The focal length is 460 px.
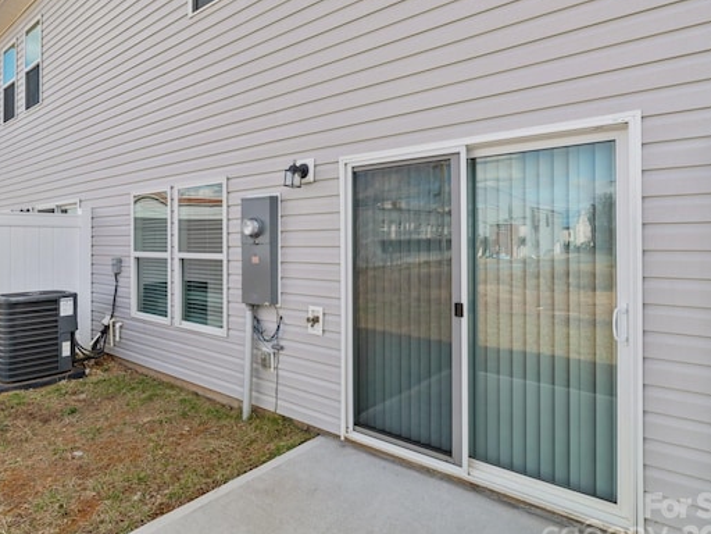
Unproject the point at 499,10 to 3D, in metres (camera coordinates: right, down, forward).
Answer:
(0.80, -1.44, 2.62)

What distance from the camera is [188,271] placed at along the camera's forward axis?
479 centimetres

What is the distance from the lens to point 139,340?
5.36 m

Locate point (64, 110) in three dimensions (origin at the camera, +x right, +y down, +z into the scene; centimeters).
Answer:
(-427, -229, 663)

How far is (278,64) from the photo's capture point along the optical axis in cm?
381

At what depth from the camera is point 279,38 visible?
3.80 metres

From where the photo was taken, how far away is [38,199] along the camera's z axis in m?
7.37

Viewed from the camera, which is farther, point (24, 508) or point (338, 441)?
point (338, 441)

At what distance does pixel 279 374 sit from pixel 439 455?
1.53 metres

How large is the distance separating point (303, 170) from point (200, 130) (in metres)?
1.62

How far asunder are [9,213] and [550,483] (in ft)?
20.5

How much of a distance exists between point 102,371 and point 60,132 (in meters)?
3.80

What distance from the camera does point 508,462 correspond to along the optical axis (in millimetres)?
2674

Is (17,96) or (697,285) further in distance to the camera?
(17,96)

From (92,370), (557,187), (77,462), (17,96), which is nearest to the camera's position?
(557,187)

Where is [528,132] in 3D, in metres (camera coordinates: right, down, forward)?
(0.93, -0.72, 2.50)

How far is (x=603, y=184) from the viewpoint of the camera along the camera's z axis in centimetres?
235

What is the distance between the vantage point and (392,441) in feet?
10.2

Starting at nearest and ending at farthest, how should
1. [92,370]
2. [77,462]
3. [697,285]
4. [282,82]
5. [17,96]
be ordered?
[697,285]
[77,462]
[282,82]
[92,370]
[17,96]

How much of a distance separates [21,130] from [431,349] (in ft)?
27.8

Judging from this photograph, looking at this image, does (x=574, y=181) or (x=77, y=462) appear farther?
(x=77, y=462)

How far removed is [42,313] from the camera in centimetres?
481

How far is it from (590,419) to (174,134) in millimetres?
4566
